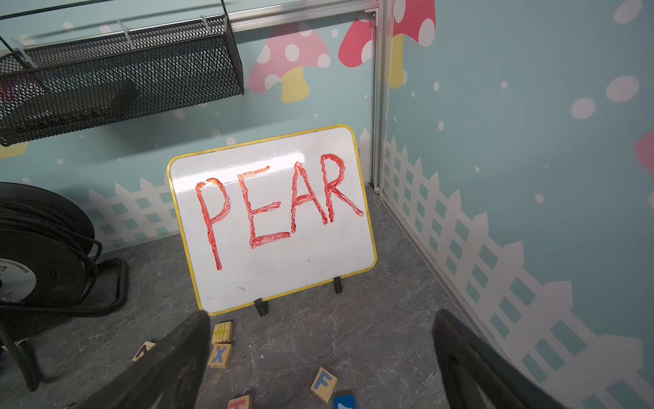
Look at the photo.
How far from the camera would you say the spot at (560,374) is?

approximately 30.8 cm

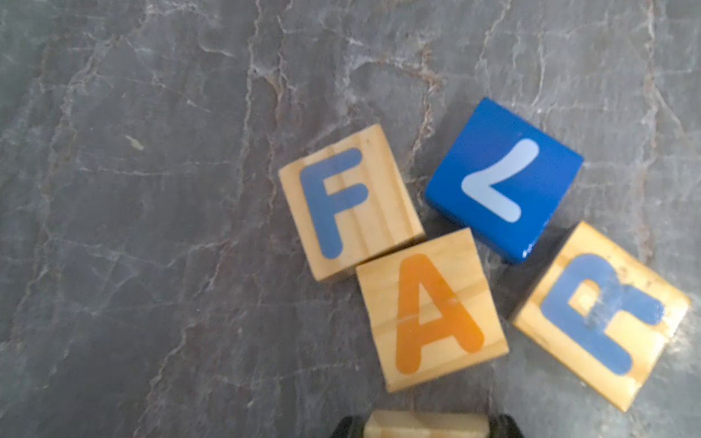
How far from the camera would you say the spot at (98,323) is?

approximately 12.7 cm

